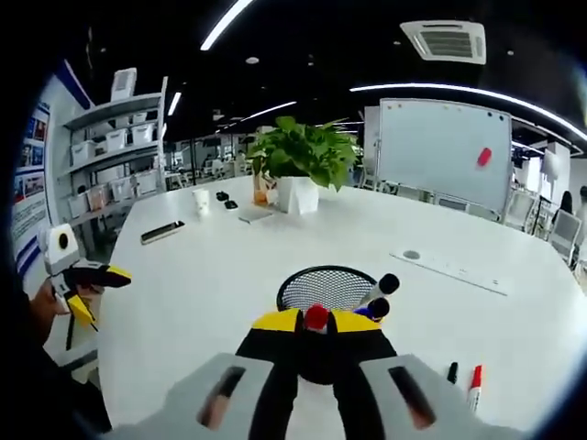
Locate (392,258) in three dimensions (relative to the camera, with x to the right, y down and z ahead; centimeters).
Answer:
(18.1, 7.3, 37.9)

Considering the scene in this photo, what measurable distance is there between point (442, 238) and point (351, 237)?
276 millimetres

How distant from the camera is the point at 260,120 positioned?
15.845ft

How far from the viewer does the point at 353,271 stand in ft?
0.598

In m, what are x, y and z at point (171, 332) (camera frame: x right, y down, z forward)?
(-0.191, 0.152, 0.188)

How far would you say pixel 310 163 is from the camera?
54.2 centimetres

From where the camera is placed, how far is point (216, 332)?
20.8cm

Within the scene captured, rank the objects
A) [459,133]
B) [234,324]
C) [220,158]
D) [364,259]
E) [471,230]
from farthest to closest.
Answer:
[220,158], [459,133], [471,230], [364,259], [234,324]

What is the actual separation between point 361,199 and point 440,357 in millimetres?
764

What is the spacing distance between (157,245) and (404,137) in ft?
4.451

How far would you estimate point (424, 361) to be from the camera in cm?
15.4

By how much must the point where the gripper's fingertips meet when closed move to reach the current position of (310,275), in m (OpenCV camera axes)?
(-0.008, -0.006, 0.053)

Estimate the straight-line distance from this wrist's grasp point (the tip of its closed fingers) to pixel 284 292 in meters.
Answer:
0.042

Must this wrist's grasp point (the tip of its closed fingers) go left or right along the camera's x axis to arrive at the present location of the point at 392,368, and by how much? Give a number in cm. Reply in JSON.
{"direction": "right", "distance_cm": 1.8}

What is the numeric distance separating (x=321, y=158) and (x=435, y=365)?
559 millimetres

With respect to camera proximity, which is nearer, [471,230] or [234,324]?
[234,324]

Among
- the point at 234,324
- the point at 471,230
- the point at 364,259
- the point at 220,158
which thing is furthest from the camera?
the point at 220,158

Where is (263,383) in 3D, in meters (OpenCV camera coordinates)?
(-0.013, 0.049, 0.043)

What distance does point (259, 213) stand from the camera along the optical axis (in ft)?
2.218

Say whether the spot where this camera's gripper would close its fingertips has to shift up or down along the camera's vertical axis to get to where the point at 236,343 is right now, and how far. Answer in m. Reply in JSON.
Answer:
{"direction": "down", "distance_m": 0.092}

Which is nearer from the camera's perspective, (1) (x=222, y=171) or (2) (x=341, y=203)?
(2) (x=341, y=203)

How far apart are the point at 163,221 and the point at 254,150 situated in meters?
0.460

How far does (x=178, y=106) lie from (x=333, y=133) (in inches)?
200.03

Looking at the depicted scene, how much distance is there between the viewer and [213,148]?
479.5 cm

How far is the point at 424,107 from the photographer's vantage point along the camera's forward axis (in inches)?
34.06

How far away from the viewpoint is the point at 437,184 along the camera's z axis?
965 mm

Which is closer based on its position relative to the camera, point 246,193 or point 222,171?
point 246,193
